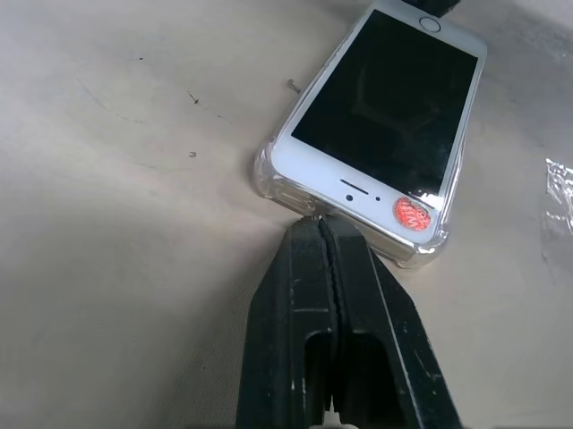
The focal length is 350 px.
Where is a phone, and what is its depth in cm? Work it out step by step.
Pixel: (369, 140)
Opposite edges: (320, 73), (459, 165)
Span in the image = sqrt((459 - 320)**2 + (165 - 73)**2) = 167 px
Real span ~ 5.8 cm
Distance from the camera = focal length * real span / span in the image = 350 * 5.8 / 167 = 12.2 cm
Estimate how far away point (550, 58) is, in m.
0.194
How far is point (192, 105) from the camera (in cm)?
11.7
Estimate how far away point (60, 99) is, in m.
0.107
